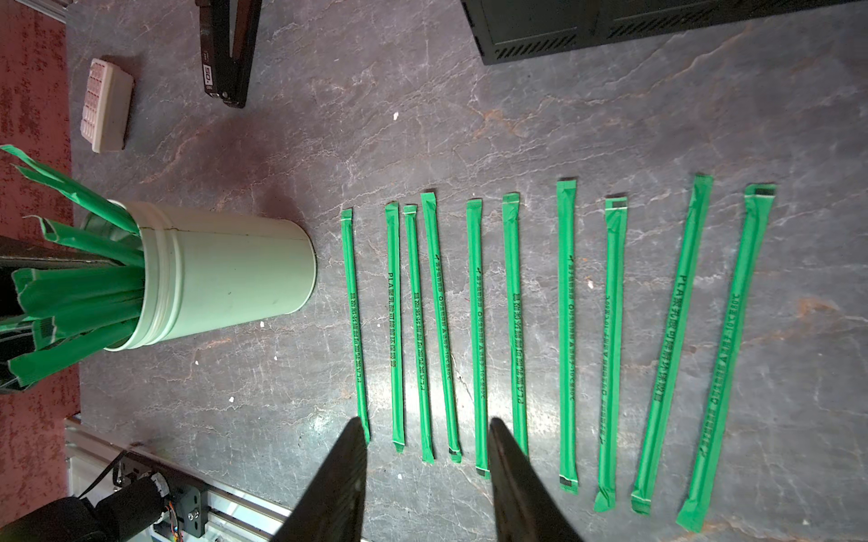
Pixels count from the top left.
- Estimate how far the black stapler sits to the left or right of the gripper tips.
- 239 millimeters to the left
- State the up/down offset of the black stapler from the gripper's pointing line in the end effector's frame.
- 127 millimeters up
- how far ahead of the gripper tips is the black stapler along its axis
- 354 millimeters
